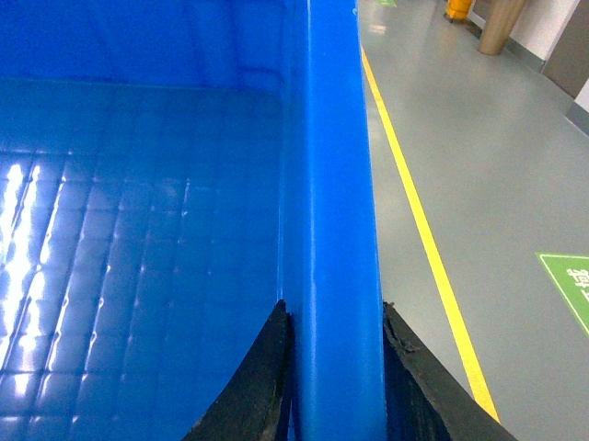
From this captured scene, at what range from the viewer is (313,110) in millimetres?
90

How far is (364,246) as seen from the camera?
0.078 m

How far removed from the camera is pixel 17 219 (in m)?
0.238

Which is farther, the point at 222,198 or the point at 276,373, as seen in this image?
the point at 222,198

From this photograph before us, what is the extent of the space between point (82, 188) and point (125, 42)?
0.102 m

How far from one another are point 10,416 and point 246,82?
0.253 metres

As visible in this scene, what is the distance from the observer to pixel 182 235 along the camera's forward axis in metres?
0.240

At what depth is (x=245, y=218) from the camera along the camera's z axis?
24.7 centimetres

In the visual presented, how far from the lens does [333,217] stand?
0.262 feet

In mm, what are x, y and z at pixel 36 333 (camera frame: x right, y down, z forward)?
(-156, 63, 214)

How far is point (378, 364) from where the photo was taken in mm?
71

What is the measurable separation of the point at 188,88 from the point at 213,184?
0.082m

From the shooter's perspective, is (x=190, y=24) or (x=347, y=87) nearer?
(x=347, y=87)

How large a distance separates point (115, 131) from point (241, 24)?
11.7 cm

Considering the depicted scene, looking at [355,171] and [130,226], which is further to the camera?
[130,226]

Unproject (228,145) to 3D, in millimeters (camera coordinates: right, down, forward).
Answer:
(-53, -59, 265)

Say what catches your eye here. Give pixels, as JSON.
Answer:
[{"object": "pillar", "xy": [502, 18]}]

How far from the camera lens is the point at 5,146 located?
25.5 cm
